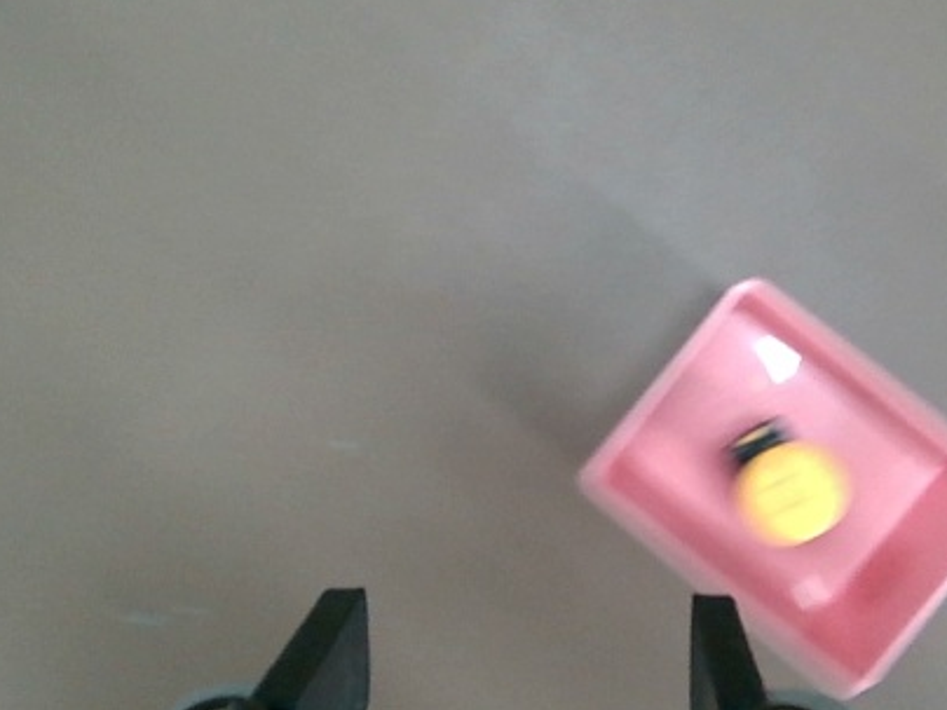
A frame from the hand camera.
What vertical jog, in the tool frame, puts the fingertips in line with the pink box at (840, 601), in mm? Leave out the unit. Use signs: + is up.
-107
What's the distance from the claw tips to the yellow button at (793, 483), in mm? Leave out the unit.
213
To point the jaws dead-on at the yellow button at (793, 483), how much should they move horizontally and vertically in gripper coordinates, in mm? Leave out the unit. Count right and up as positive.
91, -31
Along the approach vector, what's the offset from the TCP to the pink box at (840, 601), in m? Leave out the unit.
0.25
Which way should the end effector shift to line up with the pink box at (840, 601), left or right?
right
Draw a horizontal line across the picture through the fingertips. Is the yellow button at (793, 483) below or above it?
above
